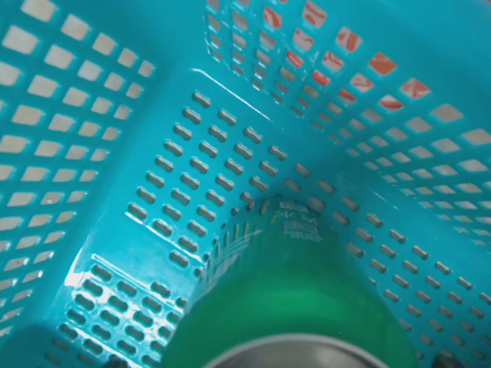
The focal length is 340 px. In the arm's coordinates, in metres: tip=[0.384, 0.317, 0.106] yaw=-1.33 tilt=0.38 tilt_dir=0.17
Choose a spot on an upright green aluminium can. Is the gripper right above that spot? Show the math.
Upright green aluminium can: pixel (293, 305)
Going straight down, the gripper lands at: (285, 362)
Offset right in the picture ~ 0.001 m
Offset up in the picture ~ 0.024 m
Picture right, in the arm's axes = (cos(yaw), sin(yaw)) = (cos(-1.33), sin(-1.33)) = (0.238, -0.971)
Picture up, in the arm's axes = (-sin(yaw), cos(yaw)) = (0.971, 0.238)
Move = offset right * picture right + offset up * picture up = 0.001 * (0.238, -0.971) + 0.024 * (0.971, 0.238) = (0.024, 0.005) m
Target = tip + move = (0.384, 0.317) + (0.024, 0.005) = (0.408, 0.322) m
Distance to move = sqrt(0.024**2 + 0.005**2) = 0.025 m
Lined up (within 0.02 m)? 0.025 >= 0.02, so no
